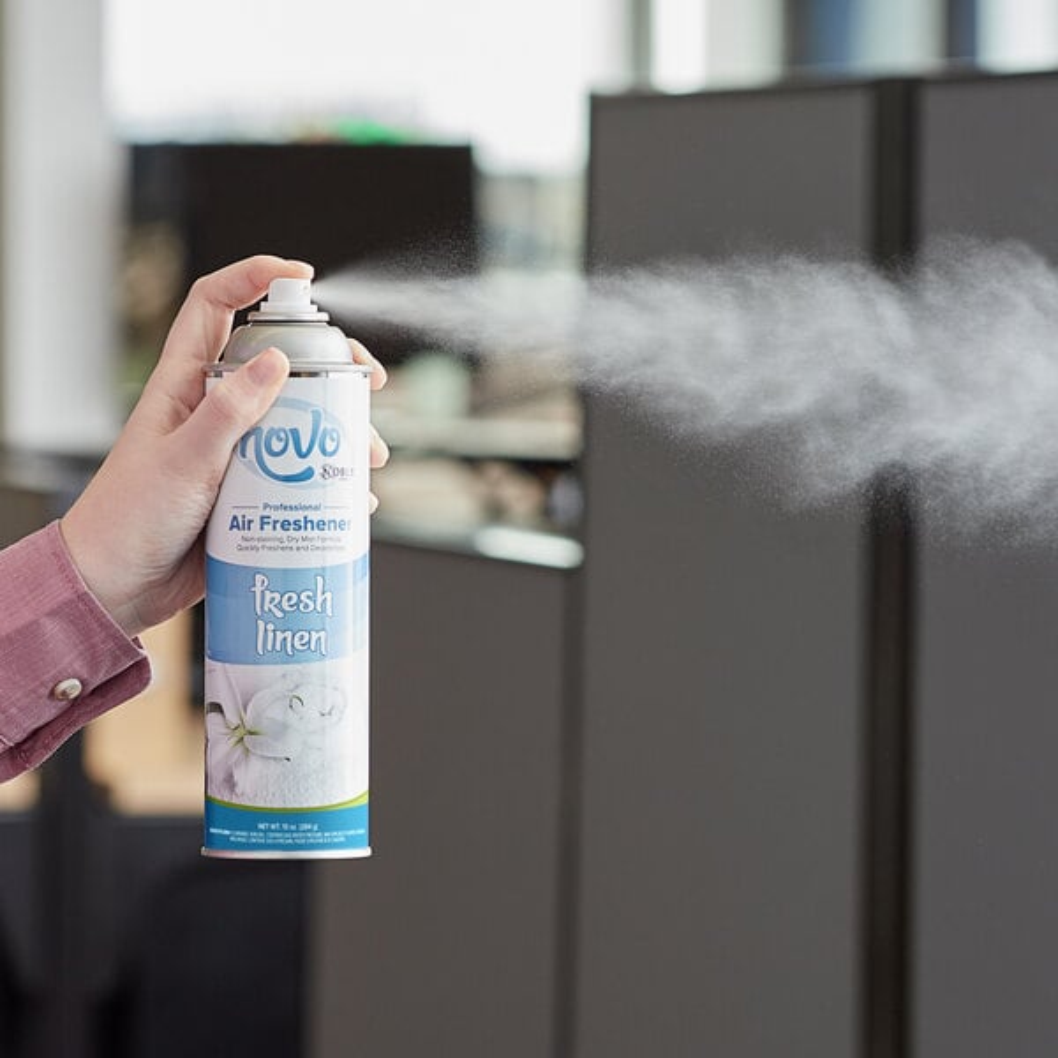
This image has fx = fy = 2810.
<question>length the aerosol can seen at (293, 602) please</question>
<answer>~23.3 cm</answer>
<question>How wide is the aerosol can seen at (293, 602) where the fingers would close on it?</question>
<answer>~6.4 cm</answer>
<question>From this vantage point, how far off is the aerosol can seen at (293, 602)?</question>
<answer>~113.4 cm</answer>
